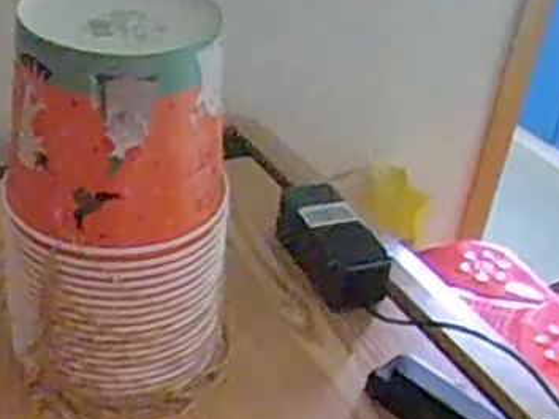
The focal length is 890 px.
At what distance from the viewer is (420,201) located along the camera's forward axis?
4.385 feet

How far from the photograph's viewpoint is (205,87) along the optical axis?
0.564 meters

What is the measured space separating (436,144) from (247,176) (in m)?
0.750

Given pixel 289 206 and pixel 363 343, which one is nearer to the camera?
pixel 363 343

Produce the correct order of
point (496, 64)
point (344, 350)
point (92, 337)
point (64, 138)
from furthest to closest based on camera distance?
point (496, 64) > point (344, 350) > point (92, 337) > point (64, 138)

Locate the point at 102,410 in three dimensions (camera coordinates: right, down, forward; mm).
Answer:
(-130, 148, 643)

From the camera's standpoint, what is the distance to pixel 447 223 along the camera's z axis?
64.53 inches

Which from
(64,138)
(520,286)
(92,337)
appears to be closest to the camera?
(64,138)

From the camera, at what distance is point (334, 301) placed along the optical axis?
77.6 cm

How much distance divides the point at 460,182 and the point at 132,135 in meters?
1.121

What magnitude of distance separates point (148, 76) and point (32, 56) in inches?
2.87

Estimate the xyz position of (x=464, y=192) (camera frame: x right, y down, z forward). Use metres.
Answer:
(0.325, -0.030, 1.598)

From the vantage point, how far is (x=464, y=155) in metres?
1.583

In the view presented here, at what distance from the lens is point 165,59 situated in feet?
1.771

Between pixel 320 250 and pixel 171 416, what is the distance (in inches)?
8.89

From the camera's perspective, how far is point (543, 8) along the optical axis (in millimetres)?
1428

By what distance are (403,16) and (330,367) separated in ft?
3.491

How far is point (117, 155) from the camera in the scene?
1.796 feet

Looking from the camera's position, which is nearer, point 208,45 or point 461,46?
point 208,45

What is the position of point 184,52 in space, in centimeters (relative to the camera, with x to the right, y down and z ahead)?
(-5.8, -9.6, 54.4)

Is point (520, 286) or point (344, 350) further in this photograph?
point (520, 286)

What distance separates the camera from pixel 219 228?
64.7 cm

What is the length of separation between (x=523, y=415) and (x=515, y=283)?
0.462 meters
